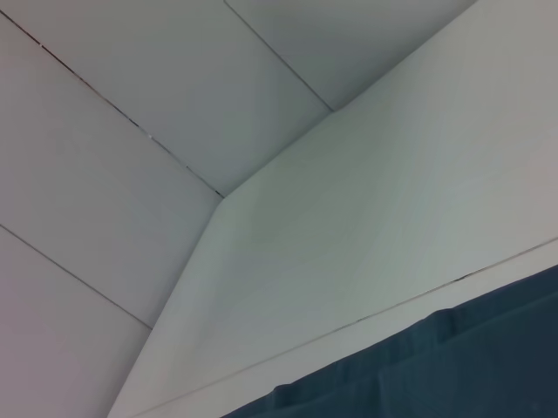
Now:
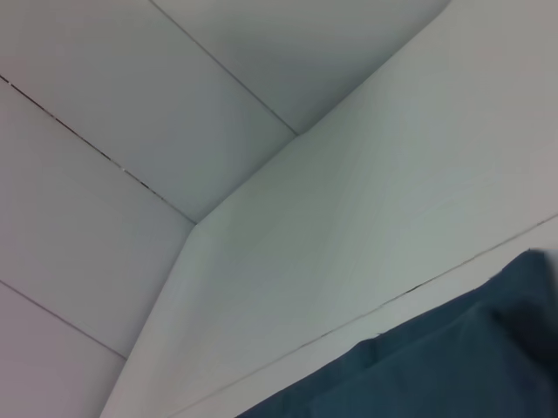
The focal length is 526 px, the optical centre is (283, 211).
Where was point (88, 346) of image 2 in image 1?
[114, 313]
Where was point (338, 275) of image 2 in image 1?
[376, 258]
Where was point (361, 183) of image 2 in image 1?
[402, 163]
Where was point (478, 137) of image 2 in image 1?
[536, 120]
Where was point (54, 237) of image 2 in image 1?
[83, 204]
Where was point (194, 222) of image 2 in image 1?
[222, 195]
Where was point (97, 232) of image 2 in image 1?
[125, 201]
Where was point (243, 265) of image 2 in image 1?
[273, 242]
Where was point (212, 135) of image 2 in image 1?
[244, 107]
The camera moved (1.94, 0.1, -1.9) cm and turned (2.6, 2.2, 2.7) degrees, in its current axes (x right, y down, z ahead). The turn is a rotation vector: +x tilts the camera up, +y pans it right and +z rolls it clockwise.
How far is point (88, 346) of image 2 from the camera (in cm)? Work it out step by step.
Match in image 1: (114, 313)
Lens distortion: small
Corrected for the turn = (114, 313) rotated by (-2.6, -2.2, -2.7) degrees = (95, 348)
Parallax in x = 95 - 88 = 7 px, too small to triangulate
Estimated depth ≈ 100.2 cm
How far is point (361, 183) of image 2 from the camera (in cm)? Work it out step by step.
Match in image 1: (402, 163)
Lens distortion: small
Corrected for the turn = (402, 163) rotated by (-2.6, -2.2, -2.7) degrees = (379, 182)
Parallax in x = 379 - 361 = 18 px
Pixels from centre = 379 - 283 = 96 px
Depth = (focal length * move right - pixels from centre * move ahead) / parallax = (526 * 1.94 - 96 * (-1.9)) / 18 = (1020.44 - (-182.4)) / 18 = 1202.84 / 18 = 66.8 cm
